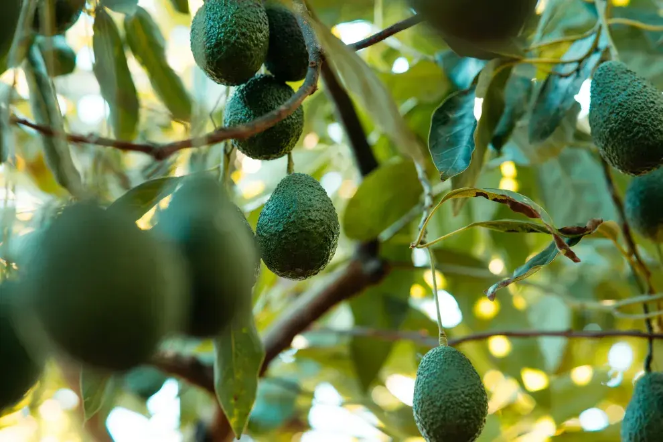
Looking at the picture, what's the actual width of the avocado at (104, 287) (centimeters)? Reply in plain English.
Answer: Close to 8.3 cm.
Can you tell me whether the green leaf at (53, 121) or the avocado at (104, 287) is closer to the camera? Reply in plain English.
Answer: The avocado is closer.
